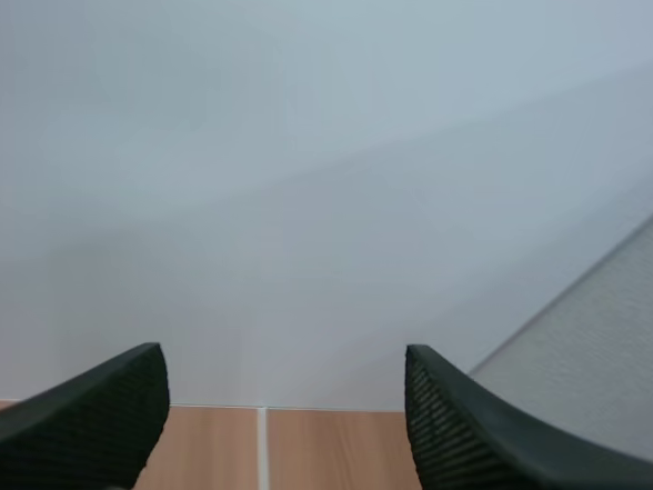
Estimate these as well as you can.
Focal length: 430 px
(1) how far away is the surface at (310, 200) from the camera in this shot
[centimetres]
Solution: 32 centimetres
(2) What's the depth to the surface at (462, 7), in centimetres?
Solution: 24 centimetres
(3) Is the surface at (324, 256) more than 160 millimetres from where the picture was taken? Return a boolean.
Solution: true
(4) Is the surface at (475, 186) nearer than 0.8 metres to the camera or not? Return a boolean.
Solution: true
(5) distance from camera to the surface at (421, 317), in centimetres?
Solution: 47 centimetres
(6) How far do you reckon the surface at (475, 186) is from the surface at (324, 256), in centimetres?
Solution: 14 centimetres
